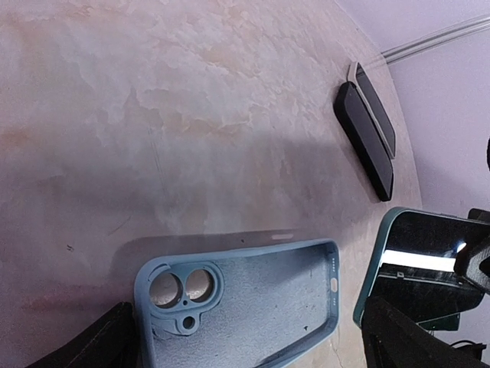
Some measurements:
Teleop check: in the wrist view, should I jog up or down to line up with the phone seen at (356,76), and how far?
A: 7.5 centimeters down B: 7.5 centimeters up
B
What's the approach-axis offset to the grey-blue case seen at (269,308) from the fingertips?
A: 2.6 centimeters B: 1.8 centimeters C: 3.8 centimeters
C
Along the direction of approach, how far does the phone seen at (356,76) lie ahead of the tips?
A: 73.1 centimeters B: 28.6 centimeters C: 45.7 centimeters D: 116.9 centimeters
B
